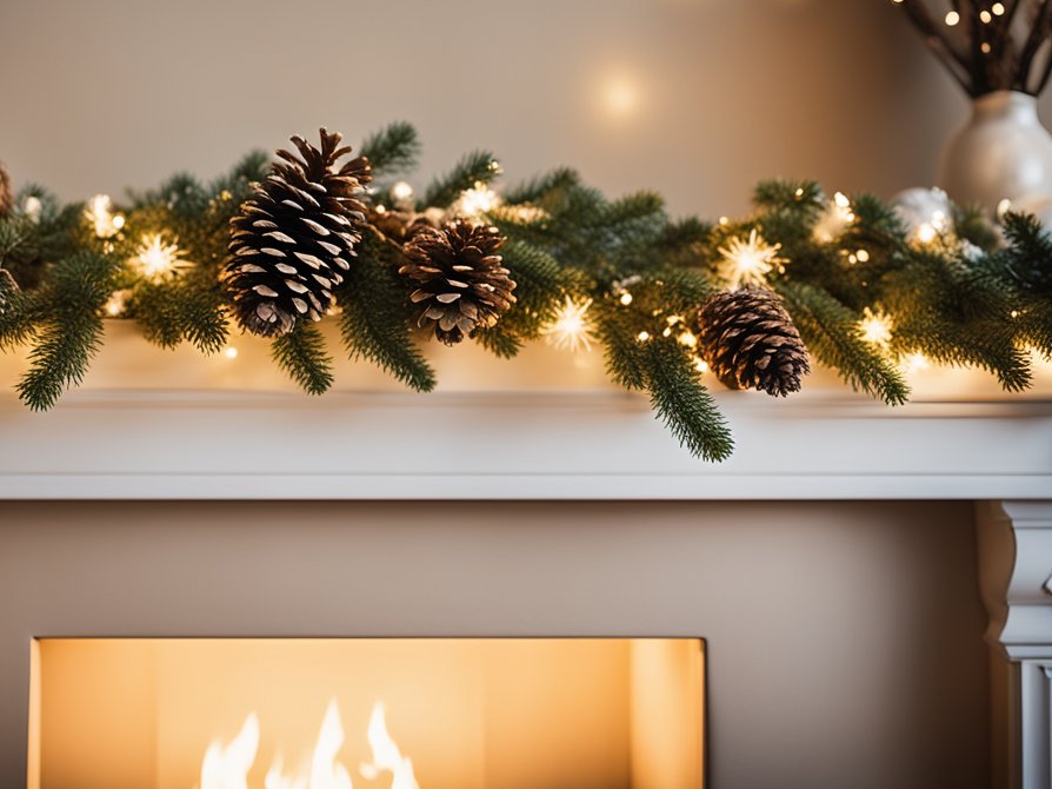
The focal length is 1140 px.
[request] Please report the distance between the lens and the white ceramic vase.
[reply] The white ceramic vase is at a depth of 878 mm.
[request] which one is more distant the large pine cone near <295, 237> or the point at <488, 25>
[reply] Comparing the large pine cone near <295, 237> with the point at <488, 25>, the object at greater depth is the point at <488, 25>.
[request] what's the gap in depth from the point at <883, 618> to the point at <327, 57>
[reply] The point at <327, 57> is more remote from the camera than the point at <883, 618> by 269 mm.
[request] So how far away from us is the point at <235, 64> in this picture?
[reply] The point at <235, 64> has a depth from the camera of 1024 mm.
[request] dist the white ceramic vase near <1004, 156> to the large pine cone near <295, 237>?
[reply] The white ceramic vase near <1004, 156> and the large pine cone near <295, 237> sit about 580 mm from each other.
